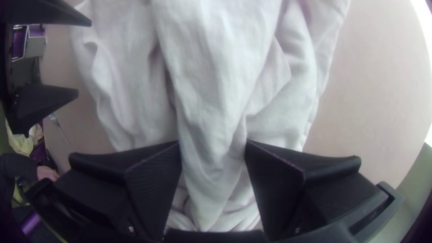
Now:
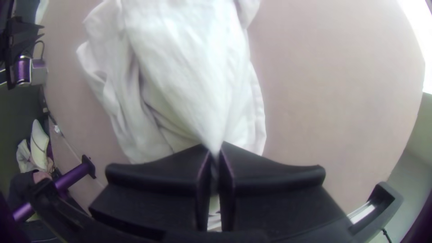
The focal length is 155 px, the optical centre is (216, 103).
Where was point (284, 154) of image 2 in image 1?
hidden
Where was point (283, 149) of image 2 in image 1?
hidden
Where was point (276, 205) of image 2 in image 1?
on the gripper
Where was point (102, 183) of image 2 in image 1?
hidden
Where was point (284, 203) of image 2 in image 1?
on the gripper
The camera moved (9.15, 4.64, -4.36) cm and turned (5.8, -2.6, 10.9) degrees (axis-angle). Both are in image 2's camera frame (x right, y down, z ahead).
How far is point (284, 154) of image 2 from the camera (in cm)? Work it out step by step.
In image 1: hidden, so can't triangulate
Estimated depth ≈ 17.5 cm
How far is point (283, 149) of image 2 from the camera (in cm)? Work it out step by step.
In image 1: hidden, so can't triangulate
Estimated depth ≈ 17.4 cm
